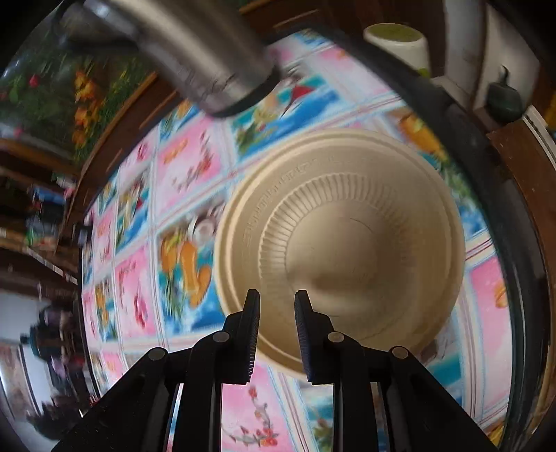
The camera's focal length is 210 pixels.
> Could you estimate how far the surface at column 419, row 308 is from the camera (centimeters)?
10.1
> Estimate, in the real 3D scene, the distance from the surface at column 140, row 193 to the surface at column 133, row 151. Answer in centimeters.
15.6
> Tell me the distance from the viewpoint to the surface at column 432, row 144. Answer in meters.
0.126
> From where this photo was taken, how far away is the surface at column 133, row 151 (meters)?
0.364
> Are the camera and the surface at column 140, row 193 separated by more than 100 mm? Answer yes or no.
yes
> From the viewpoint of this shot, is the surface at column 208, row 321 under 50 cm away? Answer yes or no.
yes
